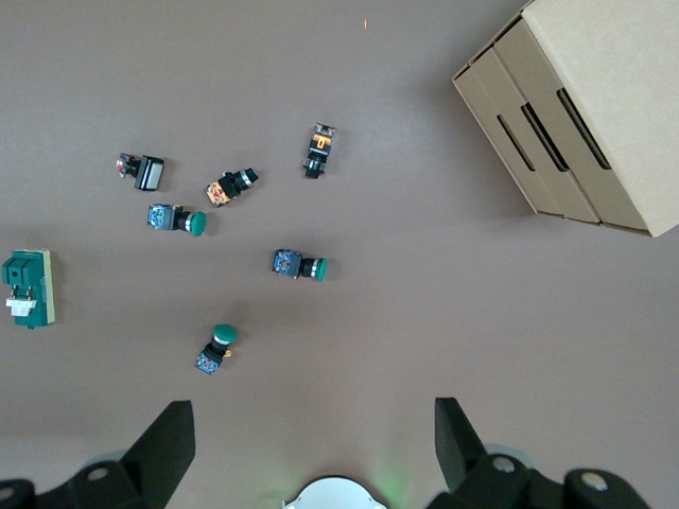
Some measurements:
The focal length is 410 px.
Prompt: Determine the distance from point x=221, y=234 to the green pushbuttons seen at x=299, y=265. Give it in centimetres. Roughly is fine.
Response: 13 cm

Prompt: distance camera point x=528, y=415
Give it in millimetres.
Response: 694 mm

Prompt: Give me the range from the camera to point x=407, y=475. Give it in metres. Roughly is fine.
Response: 0.72 m

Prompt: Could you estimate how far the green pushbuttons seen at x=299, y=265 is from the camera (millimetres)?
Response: 627 mm

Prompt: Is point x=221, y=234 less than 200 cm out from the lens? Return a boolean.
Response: true

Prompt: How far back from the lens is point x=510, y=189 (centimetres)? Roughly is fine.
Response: 62 cm

